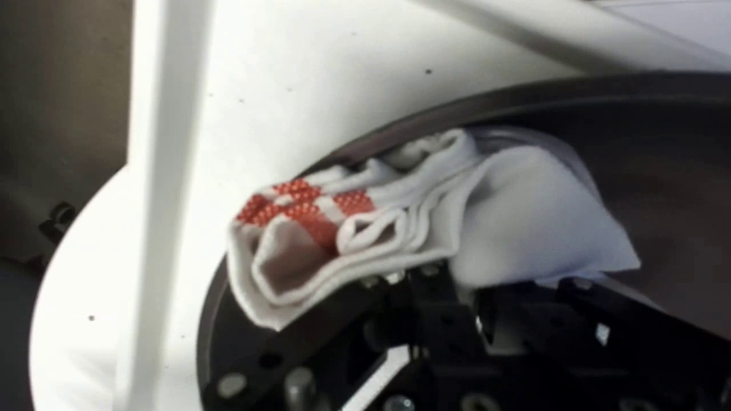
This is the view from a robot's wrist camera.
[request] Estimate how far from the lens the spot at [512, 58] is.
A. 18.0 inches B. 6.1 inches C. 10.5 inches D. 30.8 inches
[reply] B
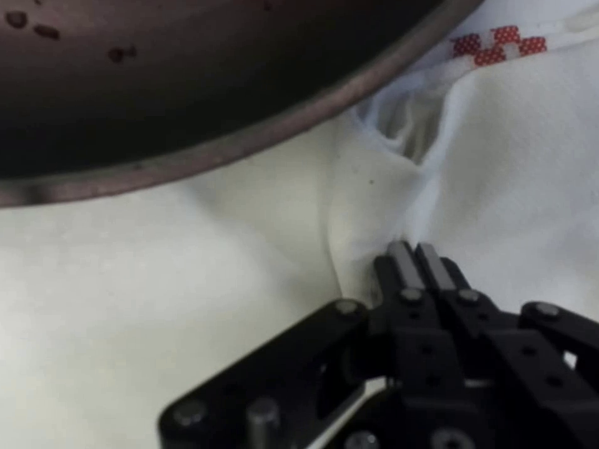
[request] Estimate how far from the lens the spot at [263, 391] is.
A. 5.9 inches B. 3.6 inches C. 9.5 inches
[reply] B
